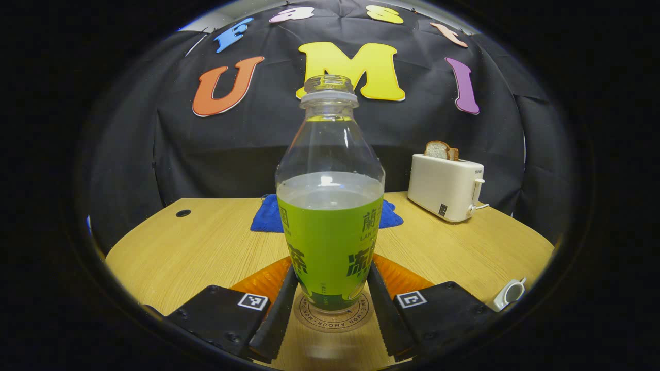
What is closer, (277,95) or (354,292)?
(354,292)

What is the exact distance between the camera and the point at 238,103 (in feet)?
1.240

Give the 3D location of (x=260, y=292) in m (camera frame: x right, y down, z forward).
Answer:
(-0.043, 0.074, 0.075)

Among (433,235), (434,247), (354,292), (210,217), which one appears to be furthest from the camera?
(210,217)

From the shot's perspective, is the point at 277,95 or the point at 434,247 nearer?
the point at 434,247

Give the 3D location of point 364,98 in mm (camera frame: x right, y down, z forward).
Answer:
(103, -298, 402)

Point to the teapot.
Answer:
[508,293]

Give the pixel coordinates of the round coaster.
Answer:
(332,319)

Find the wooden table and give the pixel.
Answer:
[180, 252]

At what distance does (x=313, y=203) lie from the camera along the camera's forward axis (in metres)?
0.068

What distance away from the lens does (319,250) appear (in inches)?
2.90

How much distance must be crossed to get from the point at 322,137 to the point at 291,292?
11.3cm

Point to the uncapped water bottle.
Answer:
[330,226]

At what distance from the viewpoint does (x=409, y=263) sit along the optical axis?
19.7 cm

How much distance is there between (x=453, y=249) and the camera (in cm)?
20.6

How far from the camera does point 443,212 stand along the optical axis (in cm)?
30.4

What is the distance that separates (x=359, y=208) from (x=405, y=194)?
48.7 cm

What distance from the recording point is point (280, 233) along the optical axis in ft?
0.953

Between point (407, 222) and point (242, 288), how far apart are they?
0.334 m

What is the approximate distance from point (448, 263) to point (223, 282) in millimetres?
328

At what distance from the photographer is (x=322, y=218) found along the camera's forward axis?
0.067 metres
